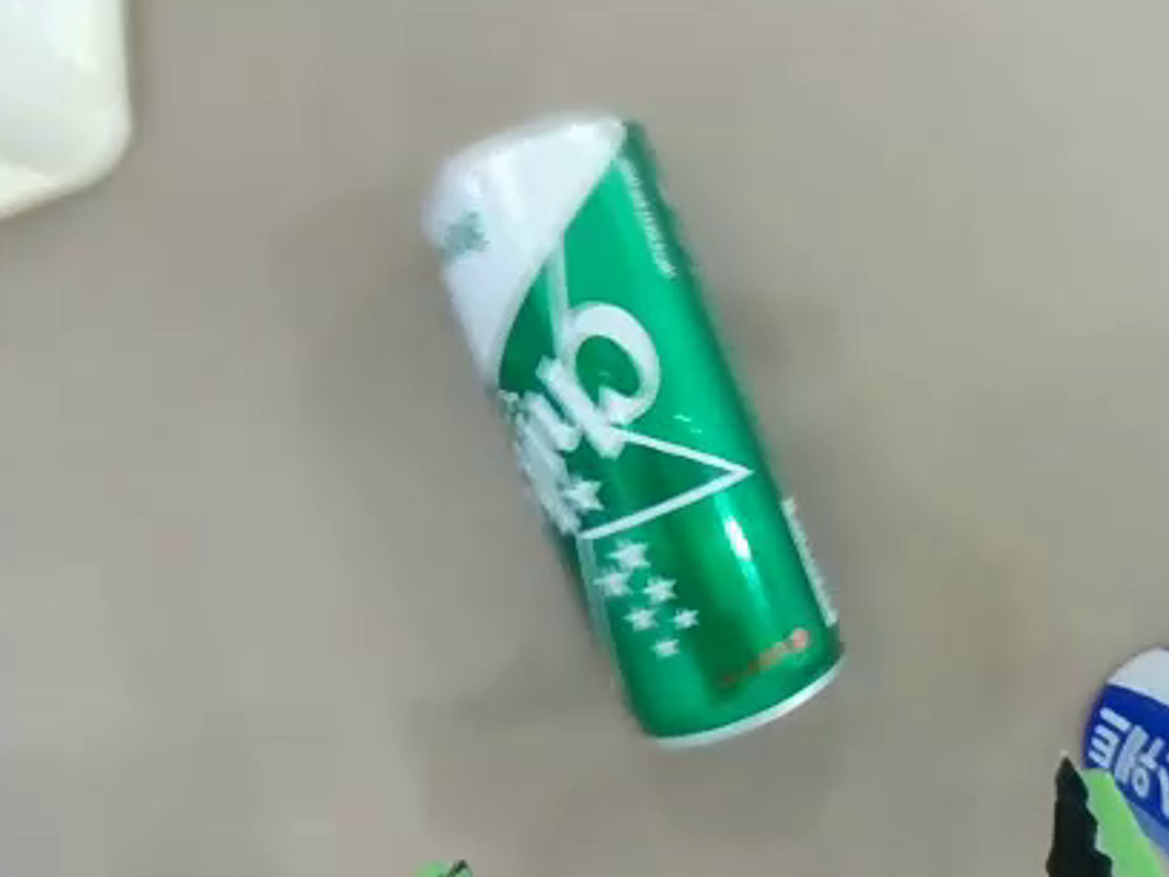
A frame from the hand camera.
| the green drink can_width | 48 millimeters |
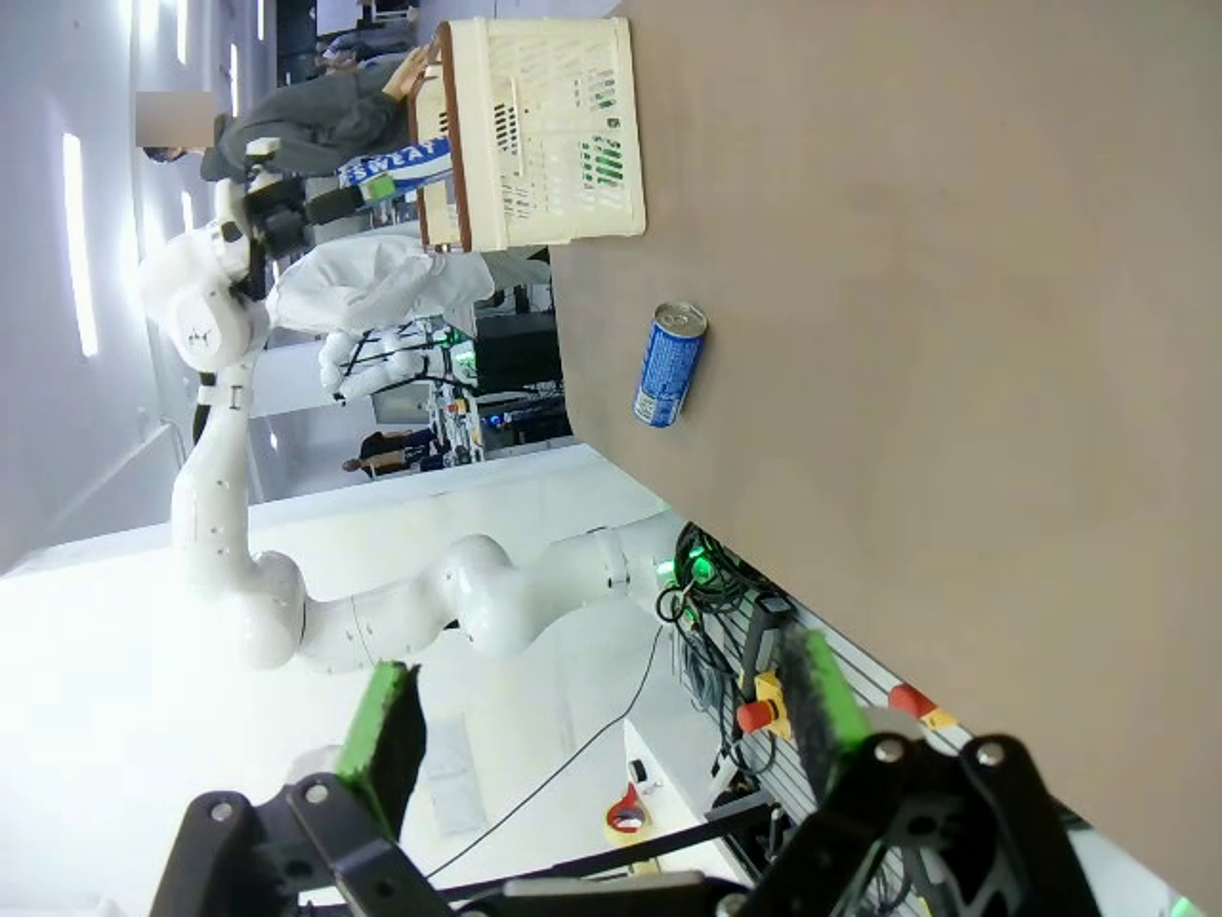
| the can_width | 51 millimeters |
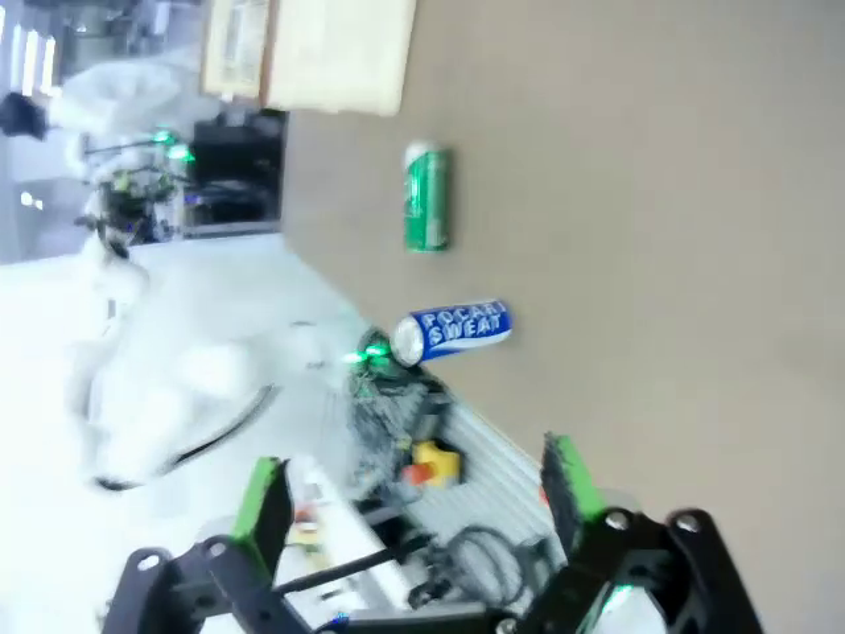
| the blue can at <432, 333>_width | 49 millimeters |
